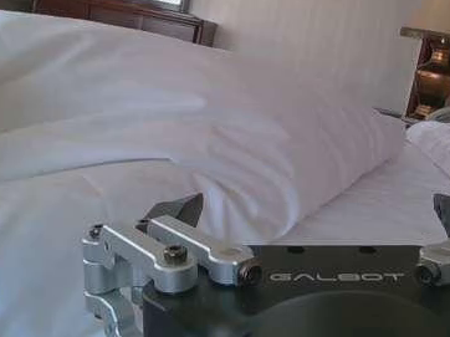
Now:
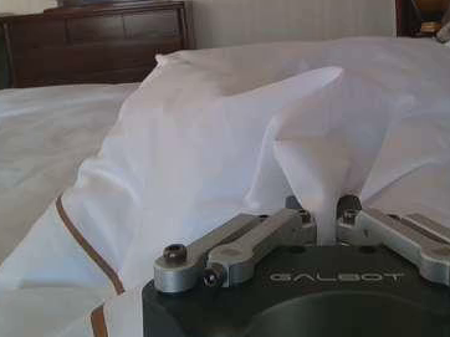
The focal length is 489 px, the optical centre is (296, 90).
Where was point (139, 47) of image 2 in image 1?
hidden
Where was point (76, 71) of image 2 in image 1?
hidden
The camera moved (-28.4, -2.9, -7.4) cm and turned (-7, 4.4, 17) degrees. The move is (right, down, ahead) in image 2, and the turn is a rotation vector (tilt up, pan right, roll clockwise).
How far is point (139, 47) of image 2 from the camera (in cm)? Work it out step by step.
Same point in image 1: hidden, so can't triangulate
Estimated depth: about 318.9 cm
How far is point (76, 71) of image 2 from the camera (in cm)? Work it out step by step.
Same point in image 1: hidden, so can't triangulate
Estimated depth: about 316.2 cm
